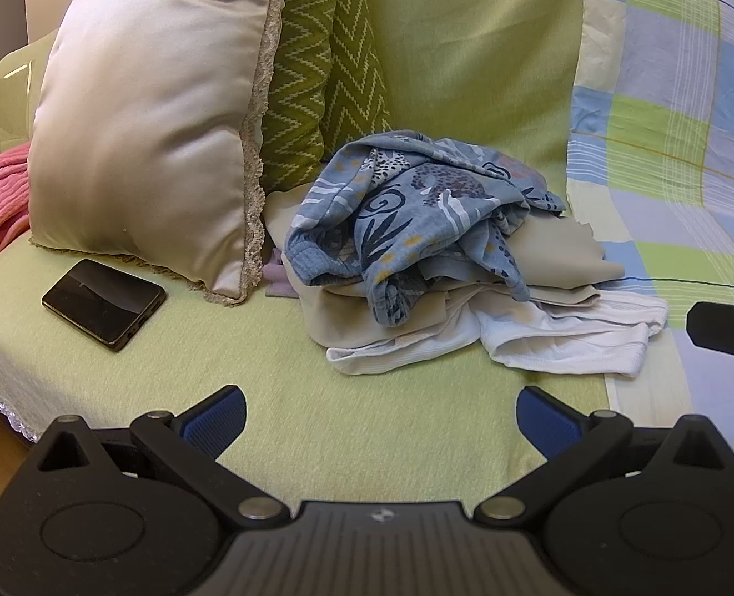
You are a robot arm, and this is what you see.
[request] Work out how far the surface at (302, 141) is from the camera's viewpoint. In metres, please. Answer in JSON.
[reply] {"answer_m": 0.471}
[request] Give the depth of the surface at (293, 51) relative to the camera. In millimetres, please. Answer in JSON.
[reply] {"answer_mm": 428}
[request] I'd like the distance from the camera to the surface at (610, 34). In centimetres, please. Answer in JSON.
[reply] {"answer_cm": 41.6}
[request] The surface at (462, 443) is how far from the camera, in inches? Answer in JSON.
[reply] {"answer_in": 9.3}
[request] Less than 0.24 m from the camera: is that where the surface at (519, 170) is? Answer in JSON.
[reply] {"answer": false}
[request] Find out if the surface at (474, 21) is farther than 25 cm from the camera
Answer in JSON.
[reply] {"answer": true}
